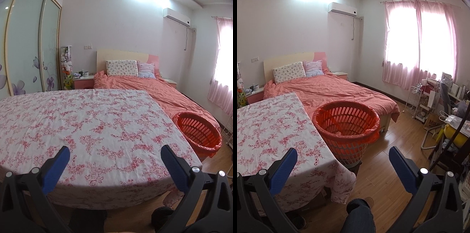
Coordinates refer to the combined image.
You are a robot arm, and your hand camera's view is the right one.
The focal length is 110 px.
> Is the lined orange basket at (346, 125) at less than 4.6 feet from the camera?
yep
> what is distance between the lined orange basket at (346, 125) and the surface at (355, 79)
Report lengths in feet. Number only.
9.9
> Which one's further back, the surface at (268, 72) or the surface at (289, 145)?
surface at (268, 72)
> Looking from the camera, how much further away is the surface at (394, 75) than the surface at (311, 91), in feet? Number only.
3.1
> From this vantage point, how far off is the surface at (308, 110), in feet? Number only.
3.0
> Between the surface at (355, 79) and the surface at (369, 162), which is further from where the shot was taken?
surface at (355, 79)
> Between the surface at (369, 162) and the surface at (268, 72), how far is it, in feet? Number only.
7.8
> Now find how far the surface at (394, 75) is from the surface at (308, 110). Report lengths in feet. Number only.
7.1
